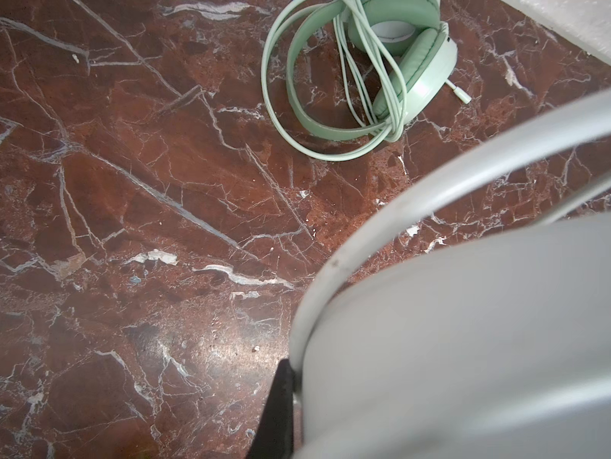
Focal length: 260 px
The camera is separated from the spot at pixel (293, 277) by 34 cm.
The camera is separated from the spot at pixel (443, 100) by 39 cm.
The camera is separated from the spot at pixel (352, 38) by 32 cm.
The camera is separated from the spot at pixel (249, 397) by 33 cm.
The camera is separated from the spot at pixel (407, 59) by 27 cm.
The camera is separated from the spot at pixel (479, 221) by 42 cm.
